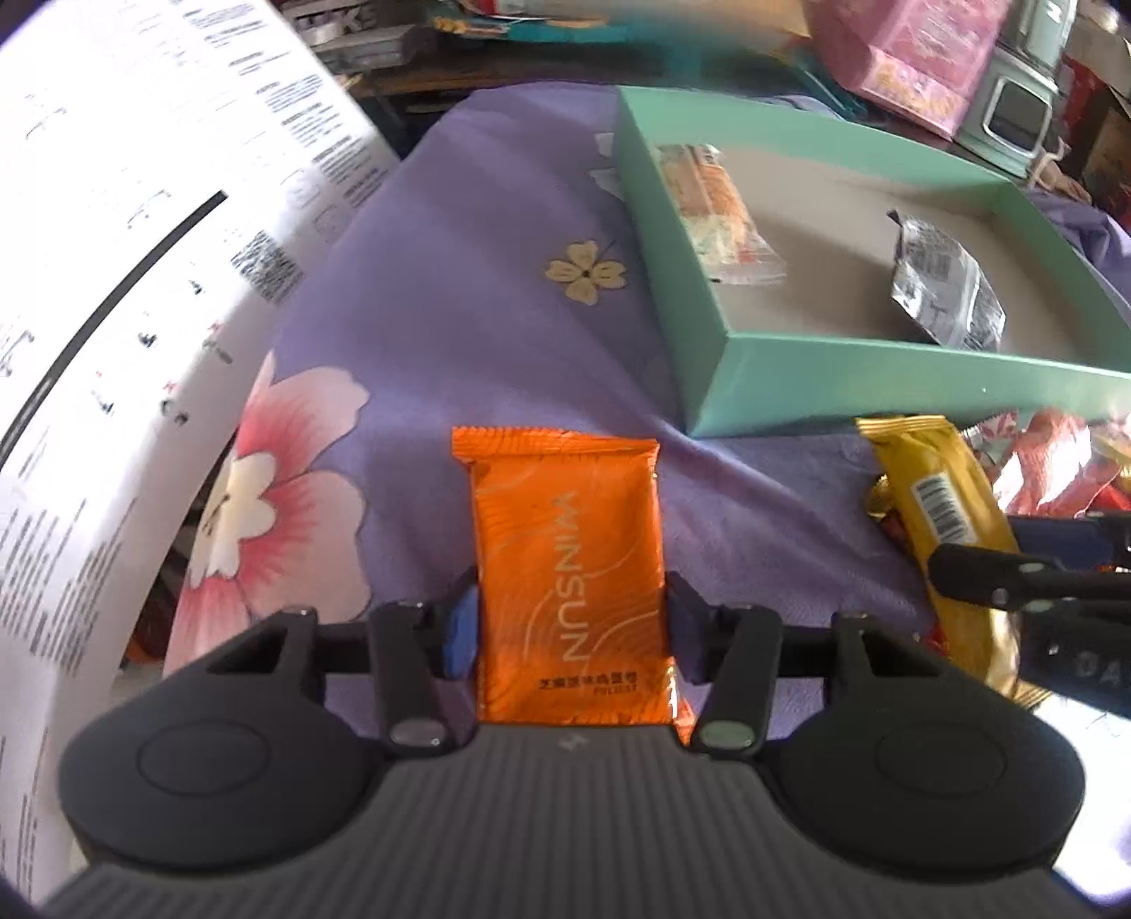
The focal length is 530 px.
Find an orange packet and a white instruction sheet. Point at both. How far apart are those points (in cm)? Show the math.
Orange packet: pixel (567, 508), depth: about 15.0 cm
White instruction sheet: pixel (186, 164), depth: about 25.3 cm
Difference in the image plane: about 34.8 cm
Depth difference = 25.3 - 15.0 = 10.3 cm
Distance = sqrt(difference in the image plane^2 + depth difference^2) = sqrt(34.8^2 + 10.3^2) = 36.3 cm
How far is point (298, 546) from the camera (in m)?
0.176
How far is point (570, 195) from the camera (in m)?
0.292
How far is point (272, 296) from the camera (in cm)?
30.9
